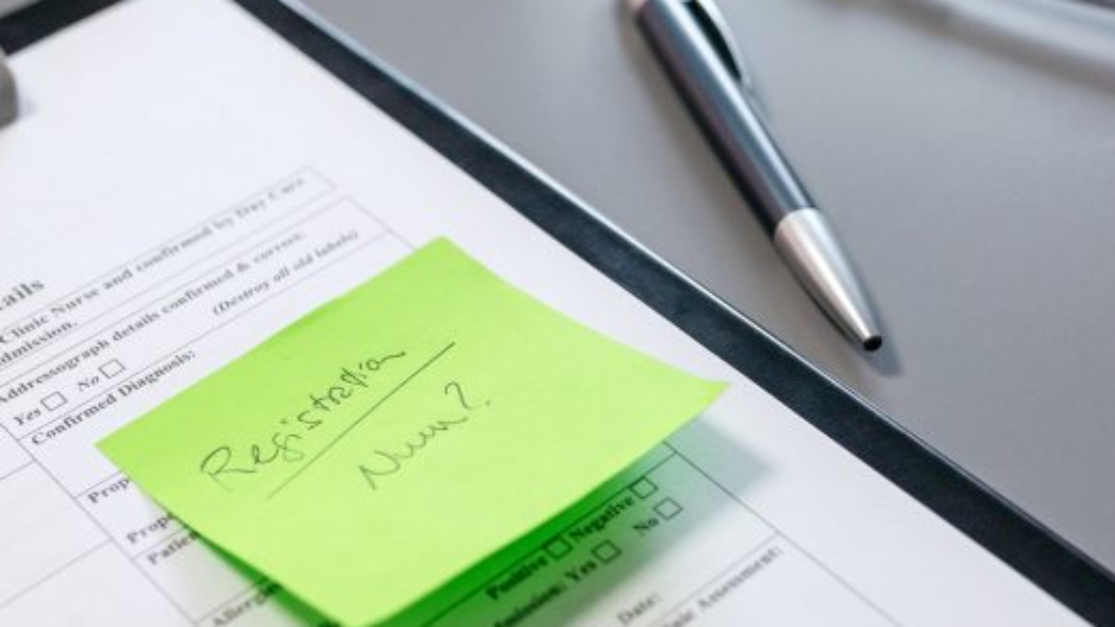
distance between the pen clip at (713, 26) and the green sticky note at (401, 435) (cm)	13.8
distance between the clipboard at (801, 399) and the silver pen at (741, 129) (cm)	7.4
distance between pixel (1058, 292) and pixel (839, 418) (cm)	5.7
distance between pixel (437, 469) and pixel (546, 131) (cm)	11.4
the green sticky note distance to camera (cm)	51.7
